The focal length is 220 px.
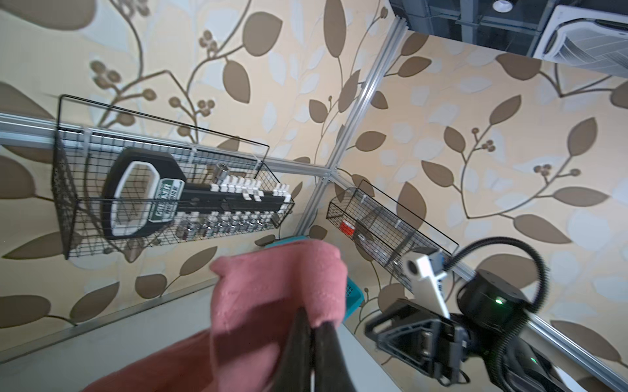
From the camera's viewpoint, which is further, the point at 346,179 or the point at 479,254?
the point at 346,179

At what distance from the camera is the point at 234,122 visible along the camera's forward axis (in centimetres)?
50.3

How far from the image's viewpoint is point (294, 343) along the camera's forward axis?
0.07 m

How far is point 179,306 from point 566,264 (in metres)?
0.98

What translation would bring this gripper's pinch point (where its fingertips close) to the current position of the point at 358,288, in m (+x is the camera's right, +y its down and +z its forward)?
(0.179, 0.285, 0.755)

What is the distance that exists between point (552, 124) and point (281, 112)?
669mm

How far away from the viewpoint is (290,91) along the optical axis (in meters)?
0.57

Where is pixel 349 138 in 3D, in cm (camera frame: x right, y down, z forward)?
(14.0, -20.6, 84.2)

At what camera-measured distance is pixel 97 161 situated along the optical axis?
13.83 inches

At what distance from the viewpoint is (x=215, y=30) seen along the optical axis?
387 mm

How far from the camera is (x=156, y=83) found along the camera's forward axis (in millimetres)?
368

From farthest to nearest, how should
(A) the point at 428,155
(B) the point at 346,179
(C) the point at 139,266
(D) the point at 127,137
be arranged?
1. (B) the point at 346,179
2. (A) the point at 428,155
3. (C) the point at 139,266
4. (D) the point at 127,137

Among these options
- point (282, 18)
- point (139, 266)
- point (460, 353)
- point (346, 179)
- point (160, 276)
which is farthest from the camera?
point (346, 179)

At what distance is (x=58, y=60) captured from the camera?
28.5cm

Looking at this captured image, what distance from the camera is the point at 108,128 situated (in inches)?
13.93

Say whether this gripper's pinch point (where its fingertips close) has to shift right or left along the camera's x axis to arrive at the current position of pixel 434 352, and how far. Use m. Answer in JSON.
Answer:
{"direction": "right", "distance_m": 0.154}

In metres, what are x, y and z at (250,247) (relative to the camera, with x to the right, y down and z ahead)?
(-0.231, 0.177, 0.803)

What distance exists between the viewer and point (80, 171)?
0.34m

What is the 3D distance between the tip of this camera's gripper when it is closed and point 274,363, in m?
0.02

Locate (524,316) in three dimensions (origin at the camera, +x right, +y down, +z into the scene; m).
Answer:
(0.274, 0.147, 0.284)

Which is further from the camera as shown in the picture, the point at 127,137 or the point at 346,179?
the point at 346,179

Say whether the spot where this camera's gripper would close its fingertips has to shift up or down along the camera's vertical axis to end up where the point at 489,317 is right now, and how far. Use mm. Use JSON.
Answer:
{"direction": "down", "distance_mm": 105}

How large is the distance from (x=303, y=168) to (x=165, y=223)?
18.13 inches

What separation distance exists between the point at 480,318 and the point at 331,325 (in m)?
0.34

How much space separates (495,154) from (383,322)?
56.2 centimetres

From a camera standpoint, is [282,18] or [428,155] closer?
[282,18]

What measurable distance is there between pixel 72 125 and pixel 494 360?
664mm
